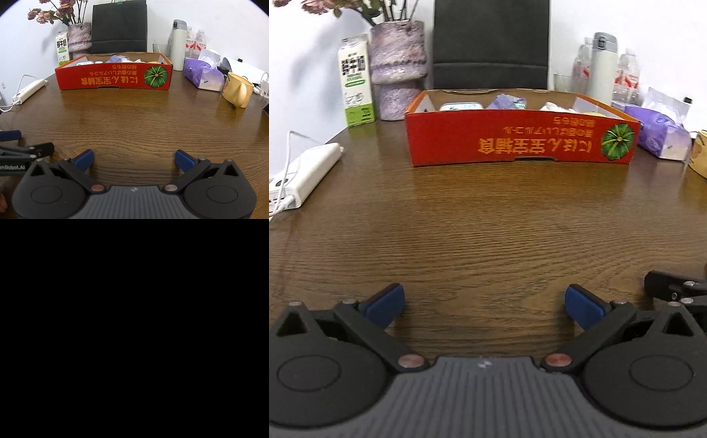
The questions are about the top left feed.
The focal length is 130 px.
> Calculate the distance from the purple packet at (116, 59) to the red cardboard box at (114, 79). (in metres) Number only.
0.165
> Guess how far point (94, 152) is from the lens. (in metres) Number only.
0.158
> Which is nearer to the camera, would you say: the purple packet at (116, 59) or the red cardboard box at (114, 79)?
red cardboard box
